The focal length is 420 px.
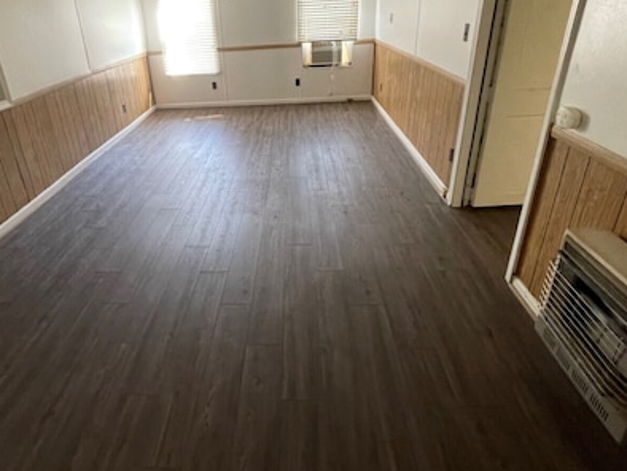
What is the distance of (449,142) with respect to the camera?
11.6 ft

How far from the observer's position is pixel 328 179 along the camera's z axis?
409 cm

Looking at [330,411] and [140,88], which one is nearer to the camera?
[330,411]

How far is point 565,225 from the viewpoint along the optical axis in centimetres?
222

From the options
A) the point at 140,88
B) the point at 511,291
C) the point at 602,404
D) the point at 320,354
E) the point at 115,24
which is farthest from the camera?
the point at 140,88

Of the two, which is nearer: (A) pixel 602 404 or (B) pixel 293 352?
(A) pixel 602 404

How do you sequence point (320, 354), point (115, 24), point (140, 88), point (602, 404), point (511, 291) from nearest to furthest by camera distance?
1. point (602, 404)
2. point (320, 354)
3. point (511, 291)
4. point (115, 24)
5. point (140, 88)

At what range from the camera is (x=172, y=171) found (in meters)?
4.31

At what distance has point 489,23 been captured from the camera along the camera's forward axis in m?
2.82

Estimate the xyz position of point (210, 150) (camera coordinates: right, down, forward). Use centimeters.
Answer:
(-128, -105, 484)

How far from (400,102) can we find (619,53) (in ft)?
11.5

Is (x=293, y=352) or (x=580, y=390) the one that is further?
(x=293, y=352)

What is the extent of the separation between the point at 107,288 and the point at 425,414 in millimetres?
1955

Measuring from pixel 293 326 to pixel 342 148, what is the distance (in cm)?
298

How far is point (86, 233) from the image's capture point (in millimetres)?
3181

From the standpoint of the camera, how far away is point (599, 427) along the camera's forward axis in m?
1.94

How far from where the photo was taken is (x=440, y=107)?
3694 millimetres

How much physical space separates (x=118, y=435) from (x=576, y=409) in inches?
76.6

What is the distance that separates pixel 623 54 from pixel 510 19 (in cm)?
132

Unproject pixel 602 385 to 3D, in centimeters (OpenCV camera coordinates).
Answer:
(102, 53, 171)

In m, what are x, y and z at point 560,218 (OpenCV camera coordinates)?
(1.20, -0.10, 2.25)

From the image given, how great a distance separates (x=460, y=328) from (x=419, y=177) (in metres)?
2.05

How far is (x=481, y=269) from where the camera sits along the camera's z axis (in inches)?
112
